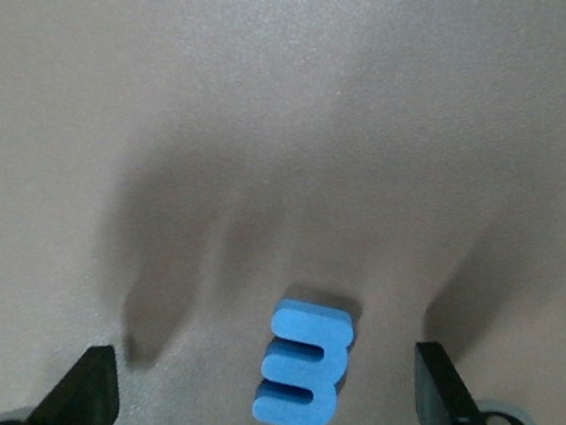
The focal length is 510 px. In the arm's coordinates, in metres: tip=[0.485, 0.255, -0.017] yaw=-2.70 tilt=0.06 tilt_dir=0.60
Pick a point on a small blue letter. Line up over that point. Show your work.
Small blue letter: at (302, 368)
Where the gripper would land: (267, 350)
Error right in the image ≈ 0.012 m
Error up in the image ≈ 0.005 m (measured in the arm's xy plane; from this camera angle, the point appears below the landing spot)
Image right, in the arm's axes = (cos(yaw), sin(yaw)) = (cos(-2.70), sin(-2.70)) = (-0.904, -0.427)
Image up, in the arm's axes = (-sin(yaw), cos(yaw)) = (0.427, -0.904)
Move = error right * image right + error up * image up = 0.012 * (-0.904, -0.427) + 0.005 * (0.427, -0.904) = (-0.009, -0.010) m
Target = tip + move = (0.485, 0.255) + (-0.009, -0.010) = (0.476, 0.245) m
Distance to move = sqrt((-0.009)^2 + (-0.010)^2) = 0.013 m
Already lined up (within 0.02 m)? 0.013 < 0.02, so yes
